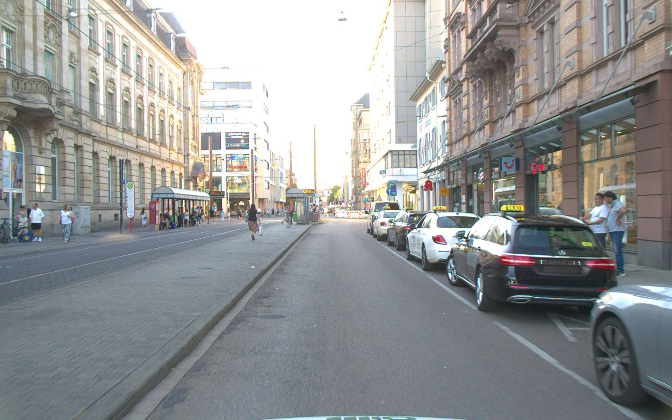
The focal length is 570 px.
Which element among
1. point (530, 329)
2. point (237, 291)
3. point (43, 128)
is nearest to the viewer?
point (530, 329)

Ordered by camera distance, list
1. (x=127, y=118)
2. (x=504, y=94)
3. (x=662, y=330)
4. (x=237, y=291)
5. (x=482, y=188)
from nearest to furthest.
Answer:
(x=662, y=330) → (x=237, y=291) → (x=504, y=94) → (x=482, y=188) → (x=127, y=118)

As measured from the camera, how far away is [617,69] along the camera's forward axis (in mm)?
14592

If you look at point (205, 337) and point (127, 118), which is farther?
point (127, 118)

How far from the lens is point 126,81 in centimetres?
4695

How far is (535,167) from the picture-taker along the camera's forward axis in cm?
1938

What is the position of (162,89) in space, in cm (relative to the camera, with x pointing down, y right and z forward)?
(-1149, -1831, 5789)

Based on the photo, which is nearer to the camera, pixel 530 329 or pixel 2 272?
pixel 530 329

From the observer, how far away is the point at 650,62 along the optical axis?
12.8m

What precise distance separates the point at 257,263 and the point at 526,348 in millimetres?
9212

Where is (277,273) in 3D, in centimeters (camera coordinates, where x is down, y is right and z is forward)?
(154, -157, 1377)

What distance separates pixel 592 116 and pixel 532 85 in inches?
208

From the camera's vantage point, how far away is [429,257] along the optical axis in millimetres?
14071

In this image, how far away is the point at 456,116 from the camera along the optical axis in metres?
33.1

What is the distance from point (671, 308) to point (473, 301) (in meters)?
5.72

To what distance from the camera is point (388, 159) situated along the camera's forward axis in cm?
6173

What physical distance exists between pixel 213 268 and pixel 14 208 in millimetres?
20829

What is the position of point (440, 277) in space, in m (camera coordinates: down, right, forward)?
(1.58, 2.33, 13.25)

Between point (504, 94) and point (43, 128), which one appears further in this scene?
point (43, 128)

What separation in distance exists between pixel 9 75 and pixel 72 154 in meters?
8.83

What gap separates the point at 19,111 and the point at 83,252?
11.3m

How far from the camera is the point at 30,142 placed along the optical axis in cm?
3009

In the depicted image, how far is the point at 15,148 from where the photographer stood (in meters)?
30.0
